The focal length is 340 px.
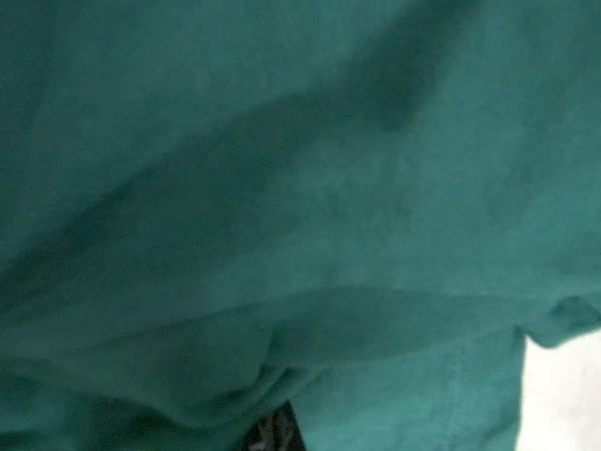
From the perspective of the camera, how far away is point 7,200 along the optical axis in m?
0.085

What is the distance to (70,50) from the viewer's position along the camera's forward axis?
0.077 m

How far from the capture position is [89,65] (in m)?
0.078

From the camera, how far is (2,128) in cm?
8.1

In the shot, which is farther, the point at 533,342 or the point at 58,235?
the point at 533,342

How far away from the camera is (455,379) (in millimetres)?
109

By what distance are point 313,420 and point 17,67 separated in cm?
12.2

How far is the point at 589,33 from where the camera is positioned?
8.5 cm

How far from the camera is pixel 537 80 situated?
85 millimetres

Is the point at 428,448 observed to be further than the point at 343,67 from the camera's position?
Yes

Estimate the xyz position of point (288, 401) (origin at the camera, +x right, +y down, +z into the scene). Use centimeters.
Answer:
(-0.4, 4.7, 9.8)

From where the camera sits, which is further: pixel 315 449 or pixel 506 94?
pixel 315 449

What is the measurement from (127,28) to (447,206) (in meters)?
0.088

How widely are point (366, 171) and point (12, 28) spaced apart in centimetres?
9.2

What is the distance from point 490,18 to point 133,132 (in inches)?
3.51

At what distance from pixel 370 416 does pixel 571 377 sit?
7.1 cm

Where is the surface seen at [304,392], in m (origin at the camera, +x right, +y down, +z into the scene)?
(0.001, 0.047, 0.103)

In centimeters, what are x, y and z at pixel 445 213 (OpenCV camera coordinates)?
(3.6, -0.3, 8.9)

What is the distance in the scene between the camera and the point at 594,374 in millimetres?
123

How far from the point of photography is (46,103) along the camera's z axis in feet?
0.263

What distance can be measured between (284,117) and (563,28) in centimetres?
6.8
